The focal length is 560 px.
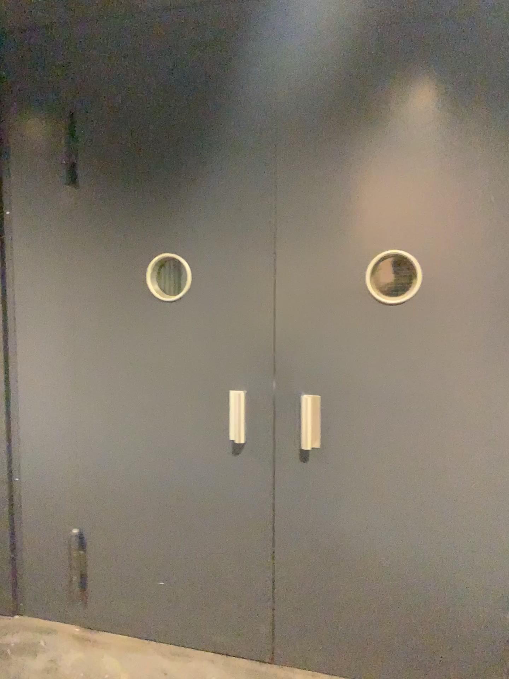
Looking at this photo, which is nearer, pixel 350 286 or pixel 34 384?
pixel 350 286

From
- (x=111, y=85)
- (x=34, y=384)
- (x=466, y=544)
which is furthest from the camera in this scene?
(x=34, y=384)

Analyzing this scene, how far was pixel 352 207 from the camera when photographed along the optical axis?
206cm

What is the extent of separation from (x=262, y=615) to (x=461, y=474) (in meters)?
0.98

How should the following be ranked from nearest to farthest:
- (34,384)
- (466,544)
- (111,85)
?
(466,544) → (111,85) → (34,384)

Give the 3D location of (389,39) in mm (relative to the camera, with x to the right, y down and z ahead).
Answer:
(470, -1043, 1979)

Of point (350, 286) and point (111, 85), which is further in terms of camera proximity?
point (111, 85)

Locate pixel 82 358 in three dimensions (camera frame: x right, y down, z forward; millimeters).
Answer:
(-744, 88, 2424)

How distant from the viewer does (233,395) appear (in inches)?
87.4

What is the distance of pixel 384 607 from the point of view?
84.1 inches

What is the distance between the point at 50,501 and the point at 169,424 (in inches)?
27.8

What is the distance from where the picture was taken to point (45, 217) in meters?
2.42

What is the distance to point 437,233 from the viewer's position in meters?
1.99

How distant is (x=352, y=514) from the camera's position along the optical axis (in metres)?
2.15

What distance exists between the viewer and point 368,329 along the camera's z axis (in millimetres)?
2078

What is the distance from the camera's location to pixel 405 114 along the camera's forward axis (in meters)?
1.98

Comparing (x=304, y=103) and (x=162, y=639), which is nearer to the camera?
(x=304, y=103)

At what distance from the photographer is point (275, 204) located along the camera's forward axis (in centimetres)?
213

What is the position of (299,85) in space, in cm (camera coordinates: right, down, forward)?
(16, -93, 208)

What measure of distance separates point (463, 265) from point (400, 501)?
2.91 feet

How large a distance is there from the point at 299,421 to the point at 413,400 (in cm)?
43

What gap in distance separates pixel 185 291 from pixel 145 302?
181mm

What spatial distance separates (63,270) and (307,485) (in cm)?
136
